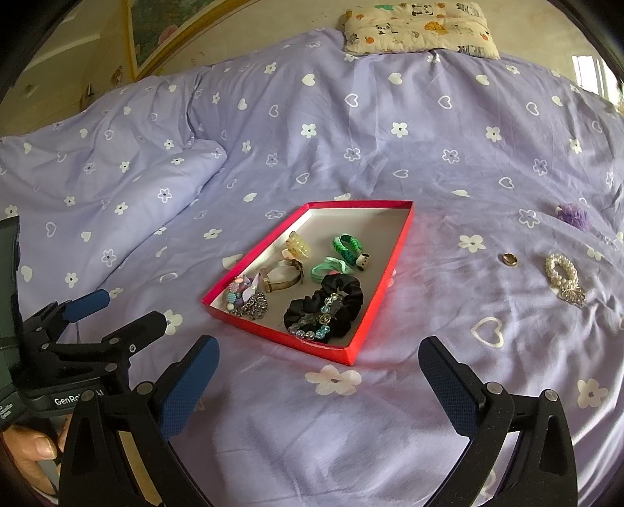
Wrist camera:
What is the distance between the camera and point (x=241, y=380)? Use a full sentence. Along the camera's viewing axis, point (x=241, y=380) is 175 mm out.
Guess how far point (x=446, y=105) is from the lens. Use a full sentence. The distance between the lens and point (x=446, y=105) is 426 mm.
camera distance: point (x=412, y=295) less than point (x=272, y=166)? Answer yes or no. yes
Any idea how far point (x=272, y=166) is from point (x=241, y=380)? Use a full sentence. distance from point (x=272, y=166) to point (x=241, y=380) is roughly 596 mm
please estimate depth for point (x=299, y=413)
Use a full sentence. The z-distance from the camera to point (x=299, y=413) is 142 mm.
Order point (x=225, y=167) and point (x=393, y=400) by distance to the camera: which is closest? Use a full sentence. Out of point (x=225, y=167) and point (x=393, y=400), closest to the camera is point (x=393, y=400).
